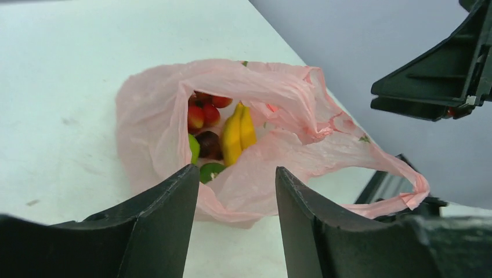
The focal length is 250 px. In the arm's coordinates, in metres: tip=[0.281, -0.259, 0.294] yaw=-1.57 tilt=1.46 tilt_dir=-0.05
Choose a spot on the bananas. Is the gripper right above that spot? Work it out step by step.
Bananas: pixel (237, 134)
Where the gripper would land: (164, 247)
Error right in the picture ~ 0.082 m
Error up in the picture ~ 0.179 m
Picture right, in the arm's axes = (cos(yaw), sin(yaw)) = (cos(-1.57), sin(-1.57)) = (0.001, -1.000)
Picture up, in the arm's axes = (-sin(yaw), cos(yaw)) = (1.000, 0.001)
Move = error right * picture right + error up * picture up = 0.082 * (0.001, -1.000) + 0.179 * (1.000, 0.001) = (0.179, -0.082) m
Goal = tip + move = (0.281, -0.259) + (0.179, -0.082) = (0.460, -0.341) m
Length of the move = sqrt(0.179**2 + (-0.082)**2) = 0.197 m
Lined up (within 0.02 m)? 0.197 >= 0.02, so no
